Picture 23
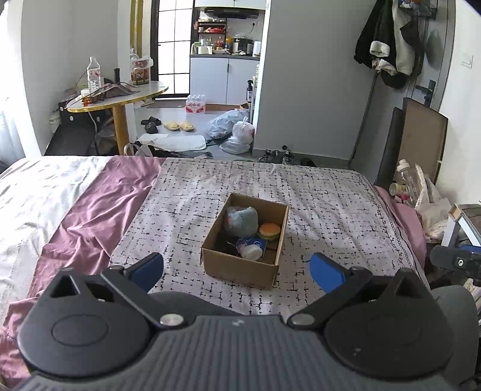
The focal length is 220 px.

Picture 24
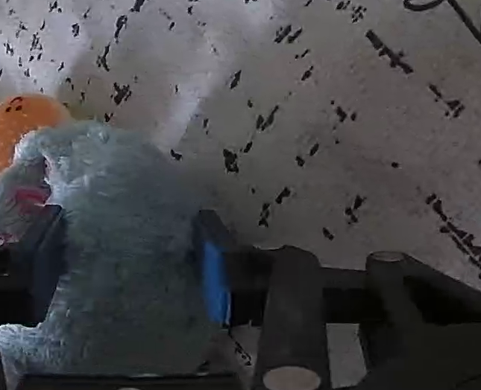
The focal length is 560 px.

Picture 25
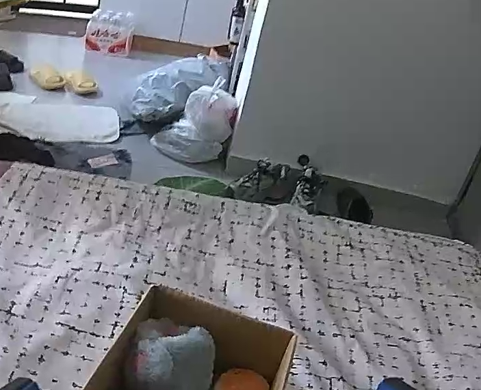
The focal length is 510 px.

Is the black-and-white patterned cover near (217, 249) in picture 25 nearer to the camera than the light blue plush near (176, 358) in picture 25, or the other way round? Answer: light blue plush
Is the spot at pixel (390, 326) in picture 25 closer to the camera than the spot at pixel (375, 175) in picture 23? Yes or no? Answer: Yes
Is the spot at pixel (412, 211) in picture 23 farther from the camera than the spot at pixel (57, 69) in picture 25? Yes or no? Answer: No
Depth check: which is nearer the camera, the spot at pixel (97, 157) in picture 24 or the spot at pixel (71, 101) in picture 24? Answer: spot at pixel (97, 157) in picture 24
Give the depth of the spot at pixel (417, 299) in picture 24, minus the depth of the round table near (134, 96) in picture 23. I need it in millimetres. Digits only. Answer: -716
